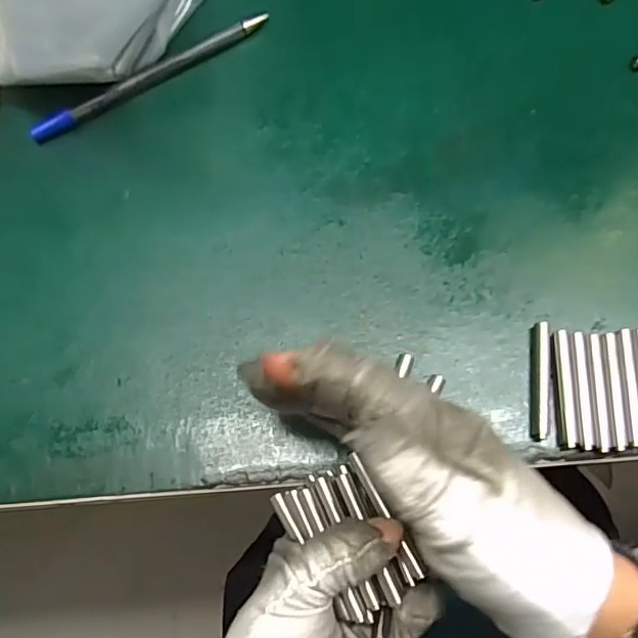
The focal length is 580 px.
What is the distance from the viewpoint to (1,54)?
31.5 centimetres

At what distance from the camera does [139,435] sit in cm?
28.3

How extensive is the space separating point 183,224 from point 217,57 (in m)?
0.101

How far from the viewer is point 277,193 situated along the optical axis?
32.3 cm

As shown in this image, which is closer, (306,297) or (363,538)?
(363,538)

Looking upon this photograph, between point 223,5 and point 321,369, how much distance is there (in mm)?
260

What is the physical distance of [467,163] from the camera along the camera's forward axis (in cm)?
32.4

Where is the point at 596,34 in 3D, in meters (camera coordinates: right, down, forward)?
(0.159, -0.159, 0.348)

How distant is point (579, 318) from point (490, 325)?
0.046 m

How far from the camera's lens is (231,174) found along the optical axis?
330 mm

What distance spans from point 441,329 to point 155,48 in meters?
0.218

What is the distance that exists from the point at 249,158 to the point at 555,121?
6.62 inches

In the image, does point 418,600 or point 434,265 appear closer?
point 418,600

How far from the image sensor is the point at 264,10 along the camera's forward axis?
1.191ft

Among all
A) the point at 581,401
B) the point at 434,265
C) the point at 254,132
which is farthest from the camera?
the point at 254,132

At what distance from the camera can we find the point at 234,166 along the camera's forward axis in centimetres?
33.1

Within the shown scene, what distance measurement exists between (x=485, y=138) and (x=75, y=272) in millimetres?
229

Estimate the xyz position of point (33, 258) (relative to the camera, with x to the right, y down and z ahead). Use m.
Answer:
(-0.147, -0.029, 0.319)

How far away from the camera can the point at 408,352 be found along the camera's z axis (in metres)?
0.289

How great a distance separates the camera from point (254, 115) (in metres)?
0.339

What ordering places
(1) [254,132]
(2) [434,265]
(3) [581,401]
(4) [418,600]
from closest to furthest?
(4) [418,600] → (3) [581,401] → (2) [434,265] → (1) [254,132]

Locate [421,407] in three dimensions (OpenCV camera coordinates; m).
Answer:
(0.035, 0.031, 0.194)

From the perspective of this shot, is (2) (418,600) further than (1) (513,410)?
No
